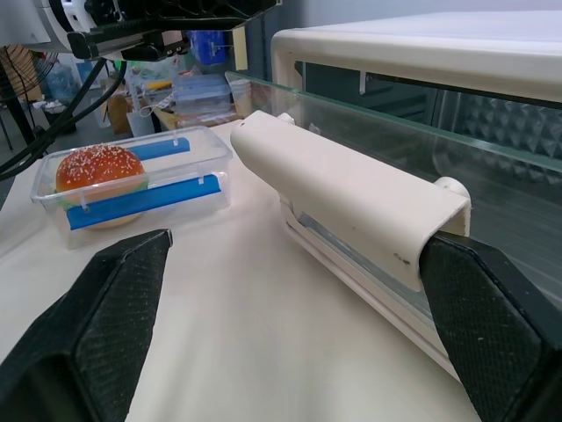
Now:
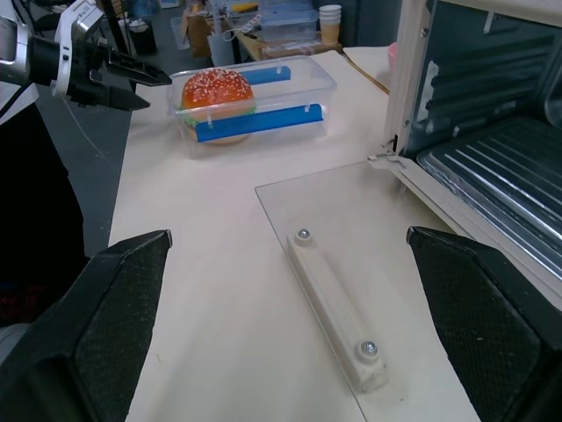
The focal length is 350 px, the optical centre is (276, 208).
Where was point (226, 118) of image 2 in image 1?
[107, 198]
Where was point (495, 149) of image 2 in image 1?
hidden
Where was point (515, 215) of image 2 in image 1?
hidden
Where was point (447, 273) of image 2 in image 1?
on the gripper
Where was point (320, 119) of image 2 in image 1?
[218, 190]
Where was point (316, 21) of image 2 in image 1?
[229, 94]
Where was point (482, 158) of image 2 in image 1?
hidden
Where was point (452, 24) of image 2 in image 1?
[325, 85]
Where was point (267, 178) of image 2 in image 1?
hidden
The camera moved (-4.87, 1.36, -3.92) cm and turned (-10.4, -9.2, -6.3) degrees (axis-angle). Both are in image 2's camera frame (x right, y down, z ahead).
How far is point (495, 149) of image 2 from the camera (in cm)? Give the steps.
Same point in image 1: hidden, so can't triangulate
Estimated depth ≈ 32.2 cm
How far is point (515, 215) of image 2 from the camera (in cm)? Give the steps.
Same point in image 1: hidden, so can't triangulate
Estimated depth ≈ 26.2 cm
